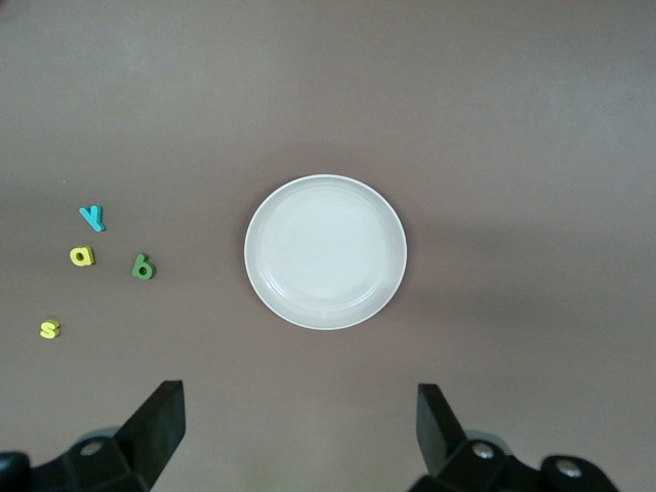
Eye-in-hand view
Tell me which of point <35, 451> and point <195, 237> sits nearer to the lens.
point <195, 237>

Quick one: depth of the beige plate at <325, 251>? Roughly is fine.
50 centimetres

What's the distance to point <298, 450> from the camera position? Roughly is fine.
59 centimetres

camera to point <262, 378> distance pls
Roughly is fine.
56 centimetres

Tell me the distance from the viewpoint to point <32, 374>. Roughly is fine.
57 centimetres

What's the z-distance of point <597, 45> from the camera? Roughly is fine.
44 centimetres

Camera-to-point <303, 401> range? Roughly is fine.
57 centimetres

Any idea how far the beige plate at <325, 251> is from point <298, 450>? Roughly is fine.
32 centimetres

